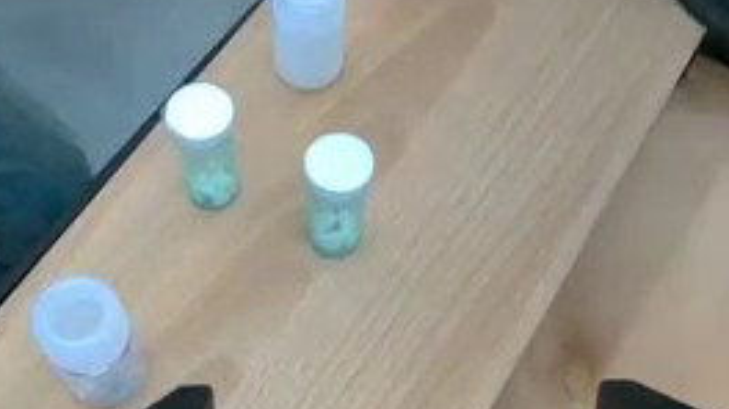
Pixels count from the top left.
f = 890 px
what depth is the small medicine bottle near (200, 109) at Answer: approx. 13.7 inches
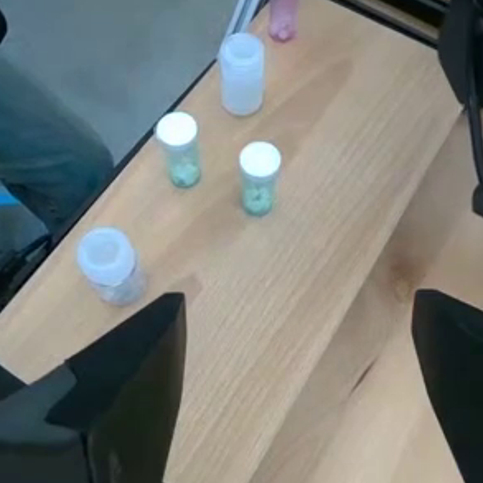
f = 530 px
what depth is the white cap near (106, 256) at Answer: approx. 12.2 inches
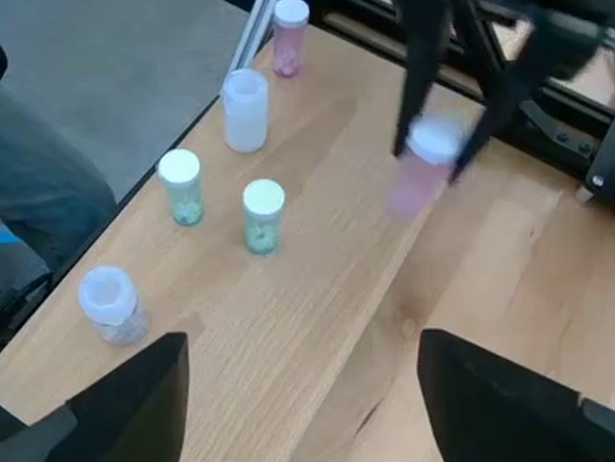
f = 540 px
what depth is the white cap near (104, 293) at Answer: approx. 12.2 inches
